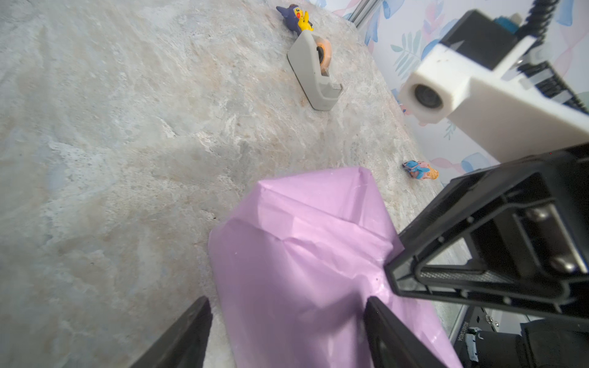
Q: Say which is nearer to the lens: point <275, 101> or point <256, 146>.
A: point <256, 146>
Q: Which sits closer to the camera, point <94, 170> or point <507, 216>, in this frame?
A: point <507, 216>
Q: Point <183, 101> — depth? A rough figure will do.
A: 234 mm
